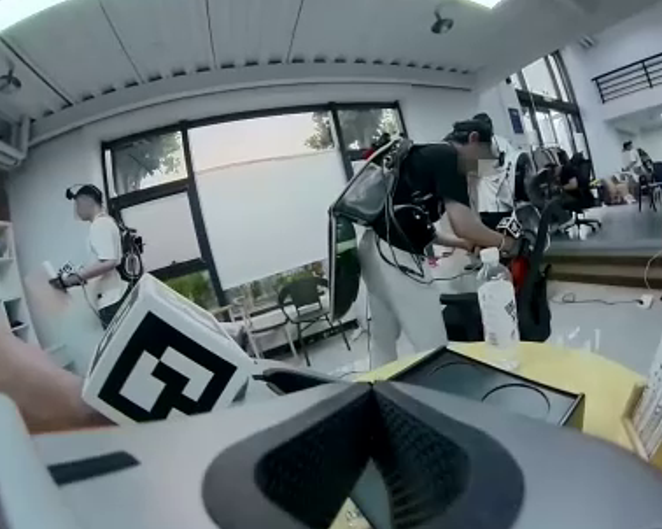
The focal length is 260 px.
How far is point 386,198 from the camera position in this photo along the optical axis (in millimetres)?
917

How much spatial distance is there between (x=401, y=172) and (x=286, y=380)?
873 mm

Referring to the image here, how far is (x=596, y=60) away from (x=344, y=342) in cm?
790.9

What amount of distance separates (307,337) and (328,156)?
6.619 ft

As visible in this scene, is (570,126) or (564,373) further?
(570,126)

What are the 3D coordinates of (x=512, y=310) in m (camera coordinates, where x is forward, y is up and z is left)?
(0.373, -0.081, -0.298)

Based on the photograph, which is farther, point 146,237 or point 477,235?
point 146,237

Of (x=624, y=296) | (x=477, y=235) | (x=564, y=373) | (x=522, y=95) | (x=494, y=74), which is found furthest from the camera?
(x=522, y=95)

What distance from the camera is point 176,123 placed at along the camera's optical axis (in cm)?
253.0

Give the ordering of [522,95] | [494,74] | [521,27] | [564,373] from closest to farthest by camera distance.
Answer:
[564,373], [521,27], [494,74], [522,95]

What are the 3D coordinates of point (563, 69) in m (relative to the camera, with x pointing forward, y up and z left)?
(3.883, 4.740, -5.325)

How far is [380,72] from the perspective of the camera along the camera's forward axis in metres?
2.675

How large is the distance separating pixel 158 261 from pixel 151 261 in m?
0.078

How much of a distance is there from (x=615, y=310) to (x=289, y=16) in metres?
3.528

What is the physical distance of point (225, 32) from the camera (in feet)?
5.766

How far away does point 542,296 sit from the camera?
941 mm

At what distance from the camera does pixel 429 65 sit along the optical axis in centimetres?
275.6

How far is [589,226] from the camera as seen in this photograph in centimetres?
264.0

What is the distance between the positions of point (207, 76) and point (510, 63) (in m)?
3.608

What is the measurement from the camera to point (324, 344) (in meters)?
2.587

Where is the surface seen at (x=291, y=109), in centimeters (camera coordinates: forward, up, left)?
(283.8, 178.5, 50.5)

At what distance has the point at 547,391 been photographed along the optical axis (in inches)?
9.29
